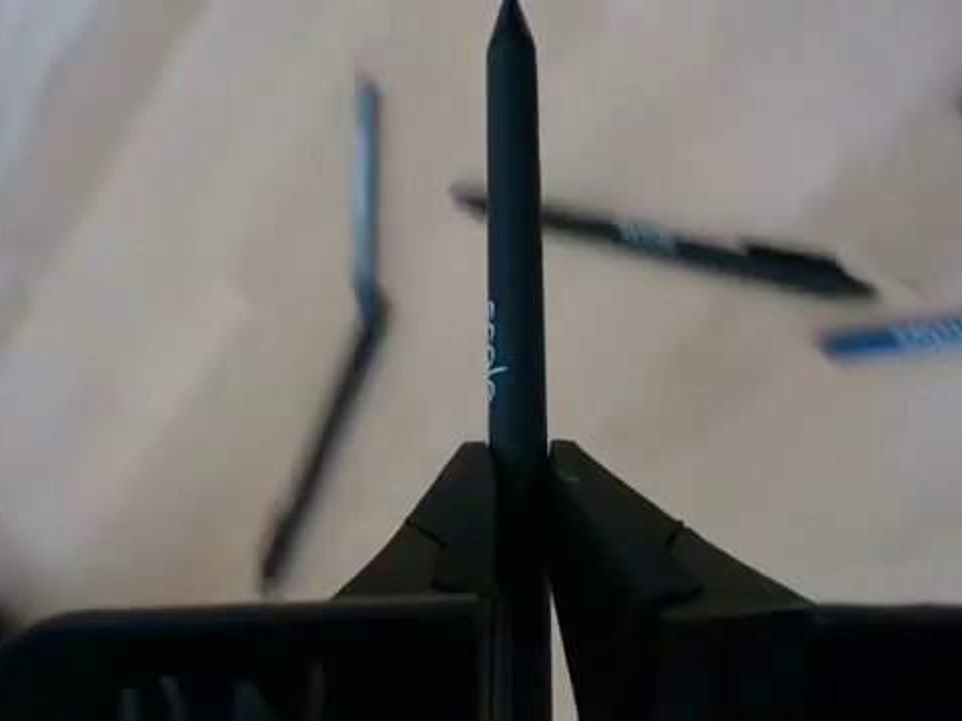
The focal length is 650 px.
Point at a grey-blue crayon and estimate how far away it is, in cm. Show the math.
Pixel: (367, 91)
Edge pixels: (365, 79), (365, 317)
Size in the image = 317 - 79 = 238 px
True size: about 9.5 cm
Depth = focal length * true size / size in the image = 650 * 9.5 / 238 = 25.9 cm
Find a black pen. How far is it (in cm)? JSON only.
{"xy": [800, 271], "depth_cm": 21.8}
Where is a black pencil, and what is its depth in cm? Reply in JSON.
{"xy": [516, 269], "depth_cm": 9.8}
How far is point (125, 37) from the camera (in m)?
0.286
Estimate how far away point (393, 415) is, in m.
0.271
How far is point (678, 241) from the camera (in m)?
0.229
